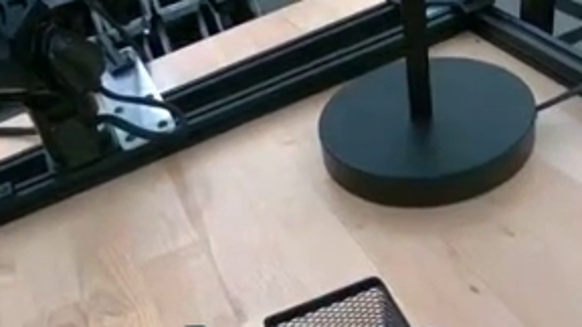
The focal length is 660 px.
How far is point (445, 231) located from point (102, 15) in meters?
1.776

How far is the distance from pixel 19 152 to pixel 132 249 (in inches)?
7.16

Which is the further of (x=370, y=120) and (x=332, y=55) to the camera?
(x=332, y=55)

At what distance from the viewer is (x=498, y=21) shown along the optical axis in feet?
1.942

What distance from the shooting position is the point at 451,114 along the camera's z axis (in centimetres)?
48.8

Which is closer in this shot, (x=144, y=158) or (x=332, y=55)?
(x=144, y=158)

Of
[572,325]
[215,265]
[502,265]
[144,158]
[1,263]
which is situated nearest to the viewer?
[572,325]

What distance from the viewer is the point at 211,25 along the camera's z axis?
2220 mm

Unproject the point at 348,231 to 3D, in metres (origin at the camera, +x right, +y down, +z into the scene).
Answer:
(0.038, 0.047, 0.450)

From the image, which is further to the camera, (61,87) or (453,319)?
(61,87)

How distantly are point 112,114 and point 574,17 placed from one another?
6.699 feet

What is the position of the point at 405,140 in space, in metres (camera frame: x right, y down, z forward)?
(0.078, -0.015, 0.473)

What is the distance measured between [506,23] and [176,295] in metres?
0.362

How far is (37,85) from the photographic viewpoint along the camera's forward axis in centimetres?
47.9

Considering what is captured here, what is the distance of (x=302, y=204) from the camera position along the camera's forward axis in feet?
1.577

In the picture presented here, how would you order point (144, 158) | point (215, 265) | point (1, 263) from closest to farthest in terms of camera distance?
1. point (215, 265)
2. point (1, 263)
3. point (144, 158)

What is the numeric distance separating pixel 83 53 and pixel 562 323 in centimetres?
38.4

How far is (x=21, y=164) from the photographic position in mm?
565

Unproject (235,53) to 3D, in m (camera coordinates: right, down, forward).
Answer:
(-0.058, -0.109, 0.673)

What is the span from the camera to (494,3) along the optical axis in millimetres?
624

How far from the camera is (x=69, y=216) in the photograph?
1.721 feet

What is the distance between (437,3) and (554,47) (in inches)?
4.95

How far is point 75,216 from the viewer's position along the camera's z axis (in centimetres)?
52.3
